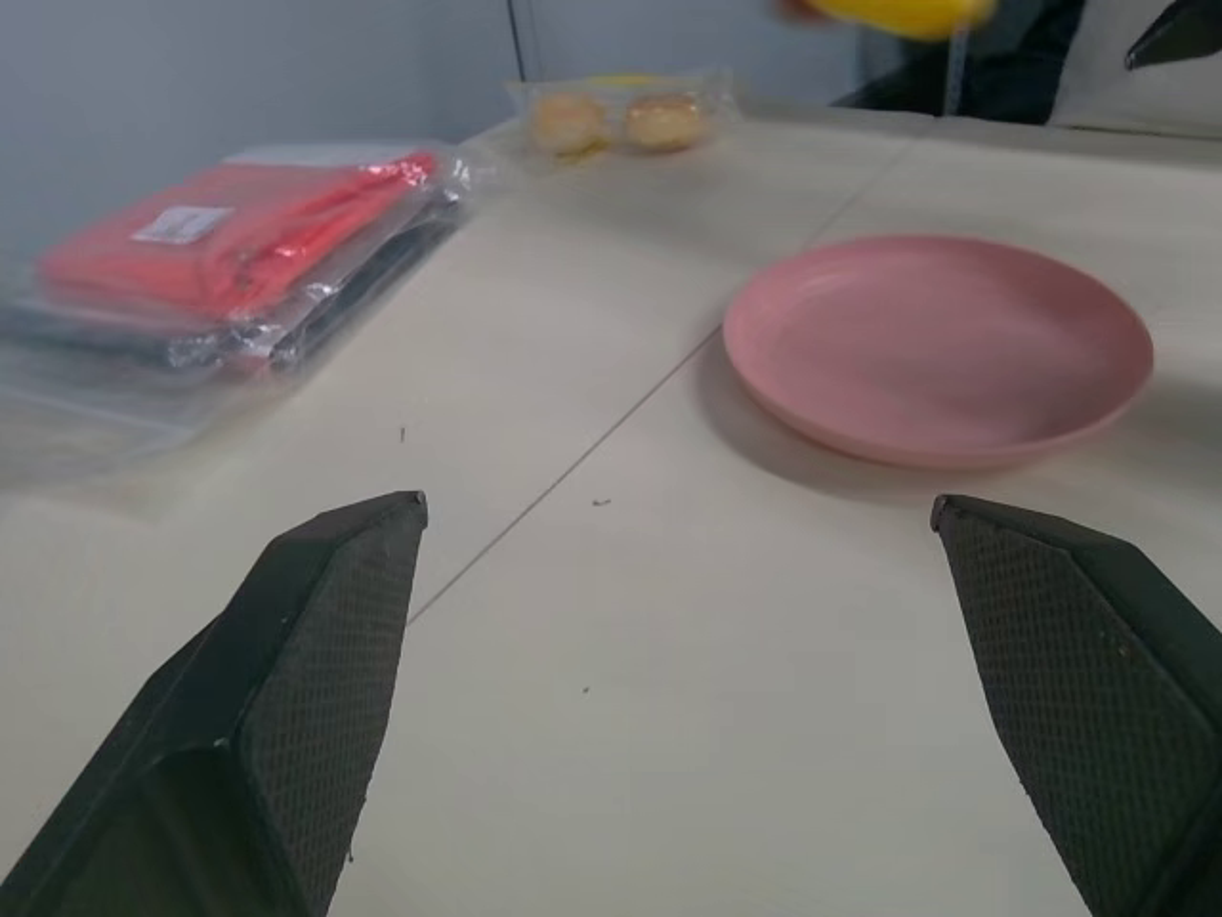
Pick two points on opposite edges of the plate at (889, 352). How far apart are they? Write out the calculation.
True size ≈ 18.6 cm
Edge pixels: (726, 352), (1152, 352)
Apparent size = 1152 − 726 = 426 px
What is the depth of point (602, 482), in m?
0.348
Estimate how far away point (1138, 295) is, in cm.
40.7
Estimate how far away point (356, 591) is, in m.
0.078
